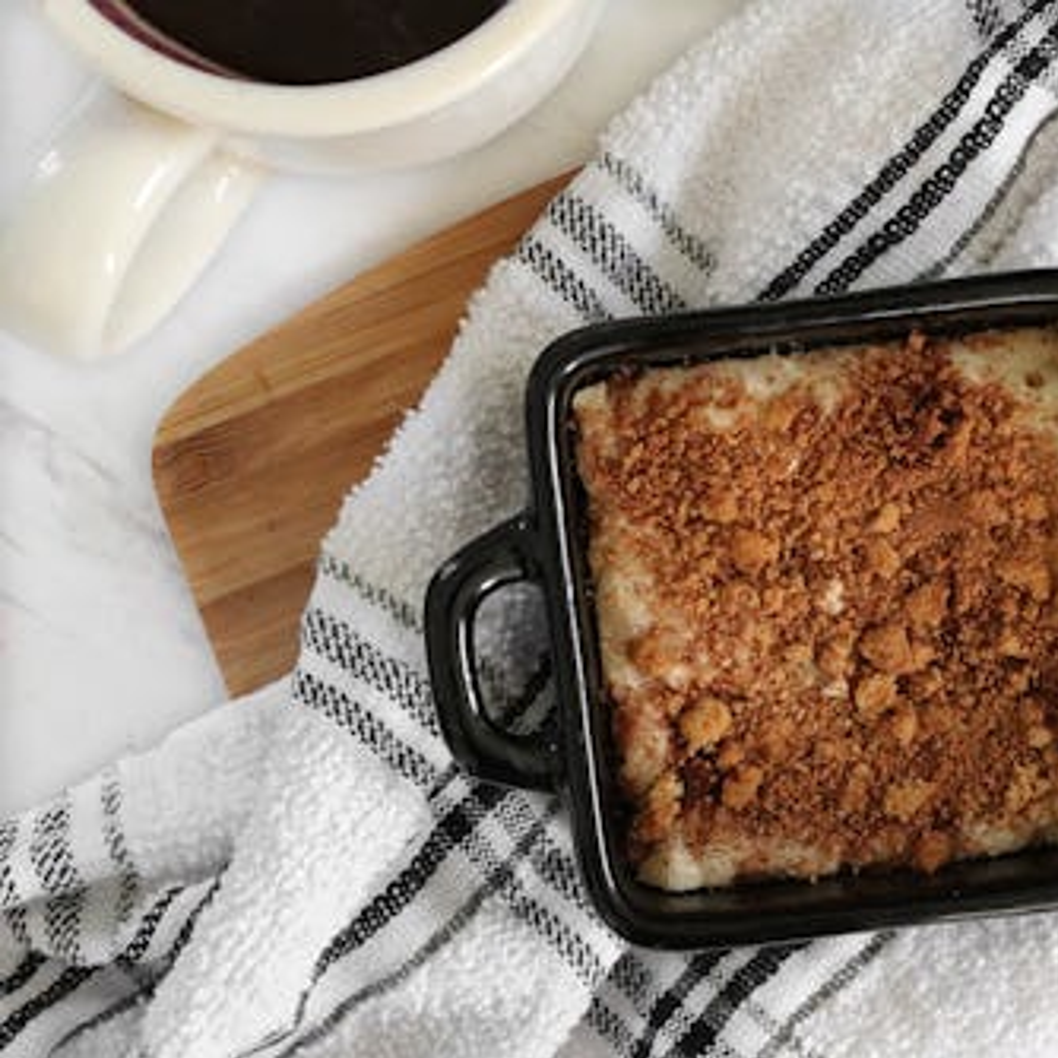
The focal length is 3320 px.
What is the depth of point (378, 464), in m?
0.618
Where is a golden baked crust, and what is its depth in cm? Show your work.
Pixel: (853, 609)
Opposite edges: (853, 350), (860, 863)
Span in pixels = √((860 - 853)² + (863 - 350)²) = 513 px
Real span ≈ 9.2 cm
Distance = focal length · real span / span in pixels = 3320 · 9.2 / 513 = 59.5 cm
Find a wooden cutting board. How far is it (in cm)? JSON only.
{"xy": [391, 350], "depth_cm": 63.1}
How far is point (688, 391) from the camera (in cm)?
59.0
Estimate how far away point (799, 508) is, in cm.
59.1
